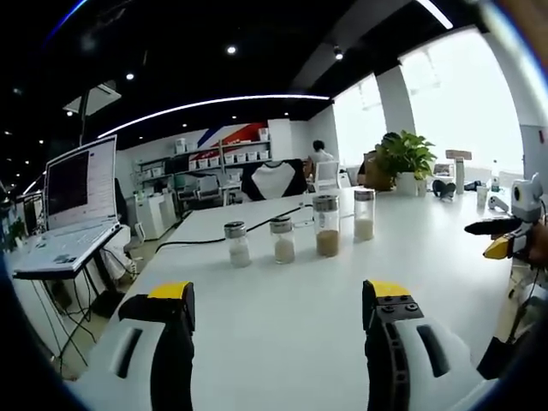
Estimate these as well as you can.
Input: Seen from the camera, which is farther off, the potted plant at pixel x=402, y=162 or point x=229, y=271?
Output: The potted plant at pixel x=402, y=162
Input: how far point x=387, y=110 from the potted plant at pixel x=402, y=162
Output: Roughly 91.5 in
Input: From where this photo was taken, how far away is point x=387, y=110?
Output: Roughly 91.1 in
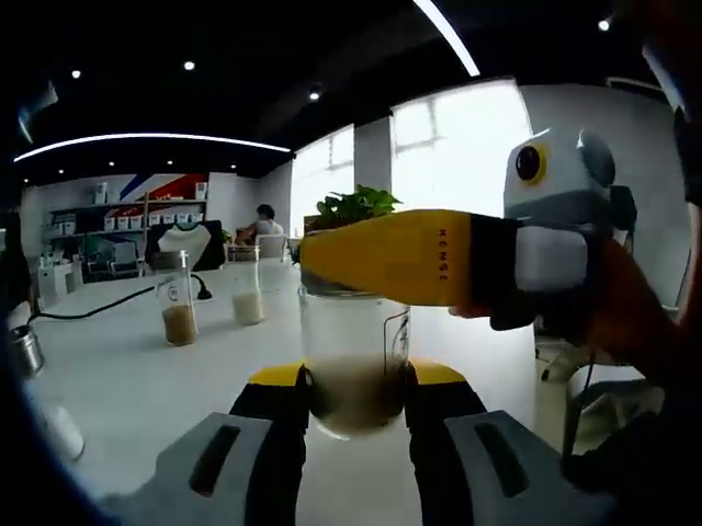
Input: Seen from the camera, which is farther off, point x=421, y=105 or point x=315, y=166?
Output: Point x=315, y=166
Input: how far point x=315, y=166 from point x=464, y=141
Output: Roughly 99.7 in
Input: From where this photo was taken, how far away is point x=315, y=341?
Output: Roughly 3.4 in
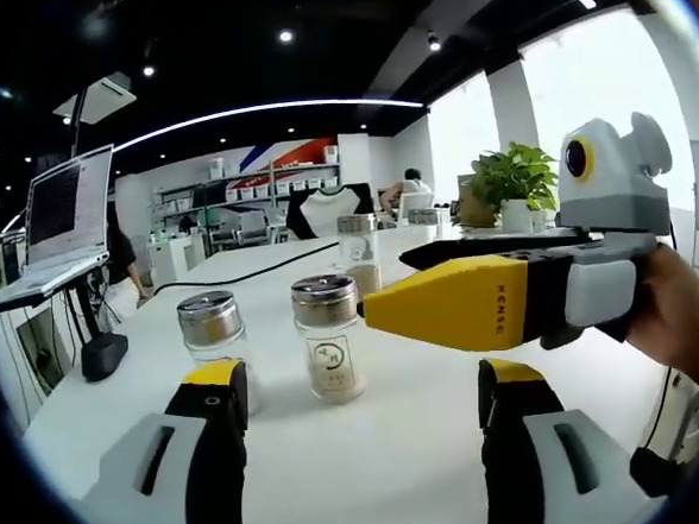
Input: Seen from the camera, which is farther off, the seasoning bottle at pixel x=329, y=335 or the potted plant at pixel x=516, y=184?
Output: The potted plant
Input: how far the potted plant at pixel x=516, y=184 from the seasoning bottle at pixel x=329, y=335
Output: Roughly 35.7 in
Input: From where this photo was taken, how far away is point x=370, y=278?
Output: Roughly 13.7 in
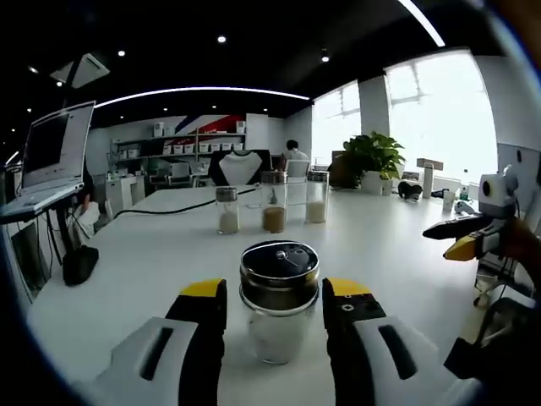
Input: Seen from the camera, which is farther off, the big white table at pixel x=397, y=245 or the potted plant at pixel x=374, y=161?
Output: The potted plant
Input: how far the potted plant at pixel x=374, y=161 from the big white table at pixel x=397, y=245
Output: Roughly 27.7 in
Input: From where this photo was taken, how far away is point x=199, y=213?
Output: Roughly 18.9 in
